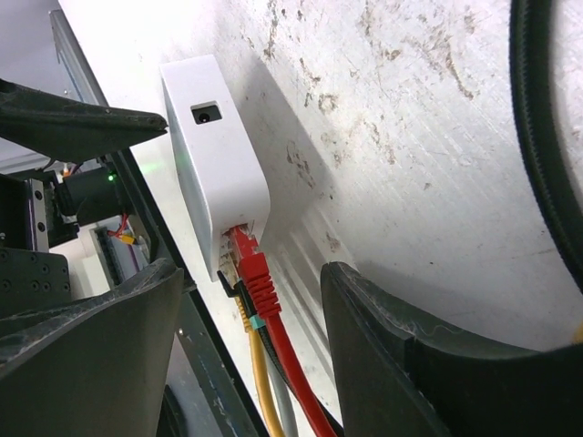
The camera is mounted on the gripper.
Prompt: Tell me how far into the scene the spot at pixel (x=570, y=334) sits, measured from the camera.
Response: 9.9 cm

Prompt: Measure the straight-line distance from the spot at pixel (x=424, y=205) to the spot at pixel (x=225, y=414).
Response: 36.8 cm

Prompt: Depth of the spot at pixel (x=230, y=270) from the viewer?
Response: 16.0 cm

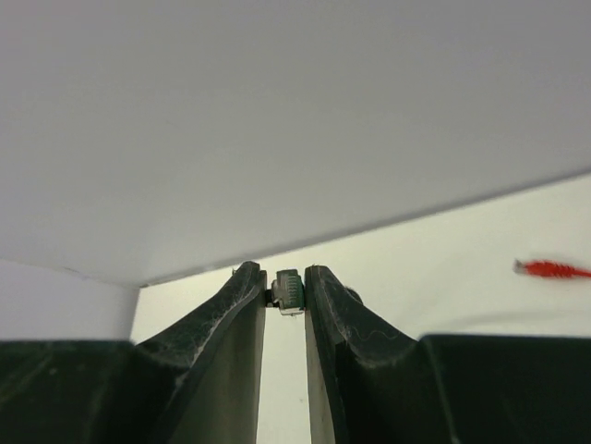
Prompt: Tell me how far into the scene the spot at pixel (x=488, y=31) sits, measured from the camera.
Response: 22.3 cm

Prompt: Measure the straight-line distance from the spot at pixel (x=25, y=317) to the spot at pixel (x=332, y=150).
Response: 79.6 cm

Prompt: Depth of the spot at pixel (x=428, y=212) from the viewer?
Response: 45.1 cm

